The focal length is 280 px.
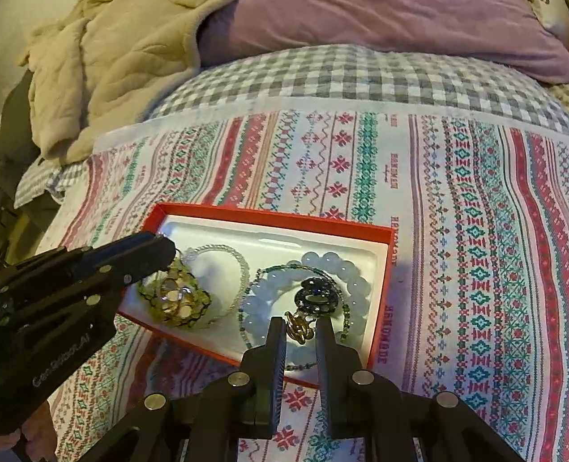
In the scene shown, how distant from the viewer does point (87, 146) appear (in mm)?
461

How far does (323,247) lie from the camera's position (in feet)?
0.576

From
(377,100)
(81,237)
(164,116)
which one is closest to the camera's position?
(377,100)

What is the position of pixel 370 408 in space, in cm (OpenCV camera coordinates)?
(2.3, 4.7, 6.0)

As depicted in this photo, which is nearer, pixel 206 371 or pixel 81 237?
pixel 206 371

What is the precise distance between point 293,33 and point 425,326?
0.538 meters

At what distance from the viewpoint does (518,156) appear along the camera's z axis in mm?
203

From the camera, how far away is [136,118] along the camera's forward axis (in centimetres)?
40.1

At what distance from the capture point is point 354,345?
134 mm

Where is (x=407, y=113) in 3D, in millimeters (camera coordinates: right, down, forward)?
(130, -130, 258)

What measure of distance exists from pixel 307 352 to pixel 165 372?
0.422 ft

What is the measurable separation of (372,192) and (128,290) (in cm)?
22.2

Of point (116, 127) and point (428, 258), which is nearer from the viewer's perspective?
point (428, 258)

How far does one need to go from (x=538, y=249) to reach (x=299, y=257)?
20.7cm

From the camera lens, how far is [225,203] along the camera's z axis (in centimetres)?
27.2

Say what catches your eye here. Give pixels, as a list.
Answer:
- blue bracelet [337, 267]

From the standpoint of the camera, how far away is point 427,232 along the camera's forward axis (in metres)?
0.201

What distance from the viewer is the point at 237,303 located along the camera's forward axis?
170 millimetres
